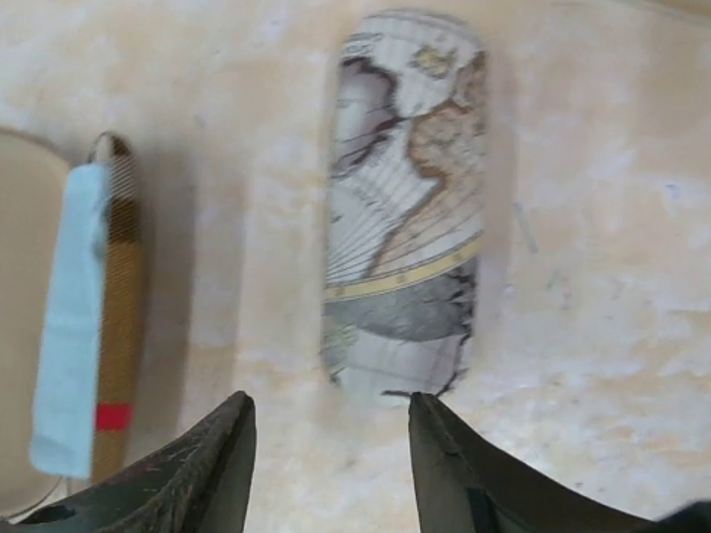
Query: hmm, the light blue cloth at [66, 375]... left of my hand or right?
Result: left
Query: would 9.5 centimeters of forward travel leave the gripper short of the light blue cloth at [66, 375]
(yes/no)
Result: no
